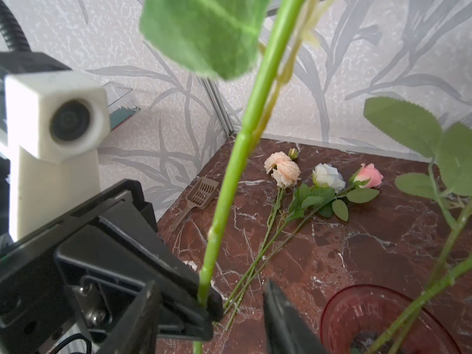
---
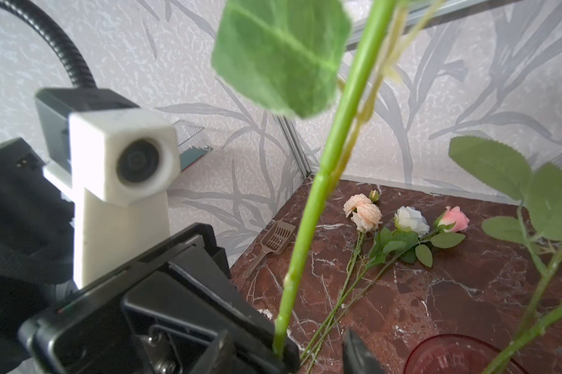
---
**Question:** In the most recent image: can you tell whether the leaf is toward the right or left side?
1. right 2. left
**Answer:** 1. right

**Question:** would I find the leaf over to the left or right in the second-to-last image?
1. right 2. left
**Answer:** 1. right

